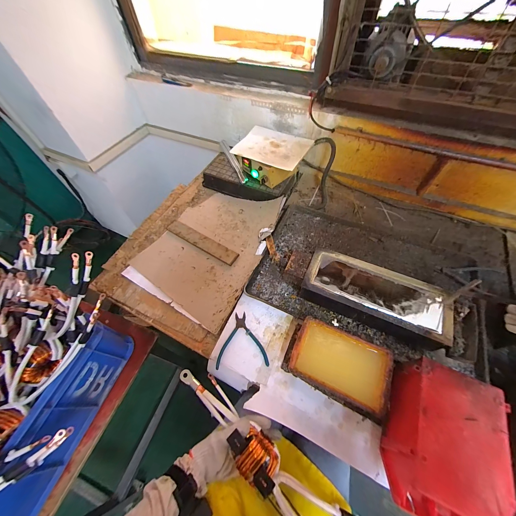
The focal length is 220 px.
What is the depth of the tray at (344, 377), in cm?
49.6
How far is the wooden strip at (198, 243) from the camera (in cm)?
76.6
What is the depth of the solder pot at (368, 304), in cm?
56.7
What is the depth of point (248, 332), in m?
0.56
